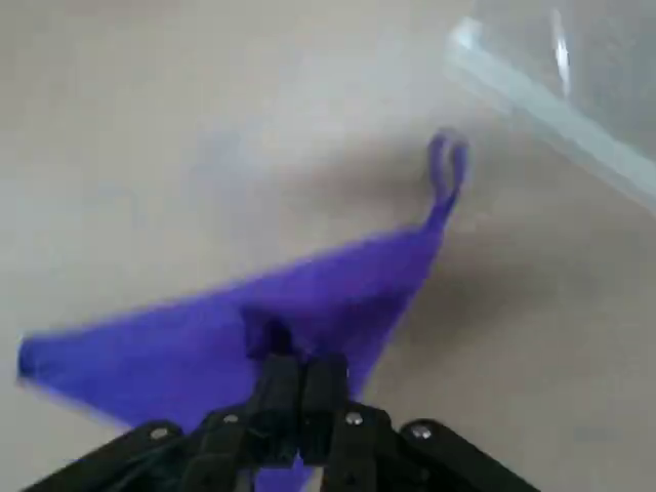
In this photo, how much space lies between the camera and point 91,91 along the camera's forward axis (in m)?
0.21

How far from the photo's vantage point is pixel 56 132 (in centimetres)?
22.3

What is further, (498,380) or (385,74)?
(498,380)

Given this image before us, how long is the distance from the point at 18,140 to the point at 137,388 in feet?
0.55

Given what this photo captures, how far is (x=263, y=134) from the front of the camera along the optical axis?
0.21 meters

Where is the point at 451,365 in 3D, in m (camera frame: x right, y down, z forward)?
(0.068, 0.065, 0.224)

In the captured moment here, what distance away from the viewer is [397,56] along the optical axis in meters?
0.19

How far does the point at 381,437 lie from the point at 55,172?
23.6 centimetres

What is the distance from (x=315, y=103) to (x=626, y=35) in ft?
0.47

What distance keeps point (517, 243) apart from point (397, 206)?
64 mm

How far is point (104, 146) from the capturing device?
0.22 meters

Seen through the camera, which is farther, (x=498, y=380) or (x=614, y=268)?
(x=498, y=380)

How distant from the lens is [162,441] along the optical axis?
0.306ft

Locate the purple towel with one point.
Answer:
(297, 308)

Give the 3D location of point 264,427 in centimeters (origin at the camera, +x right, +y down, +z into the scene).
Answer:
(-1.8, 4.8, 10.6)

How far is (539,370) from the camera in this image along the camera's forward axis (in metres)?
0.22

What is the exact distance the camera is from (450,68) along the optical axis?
7.38 inches
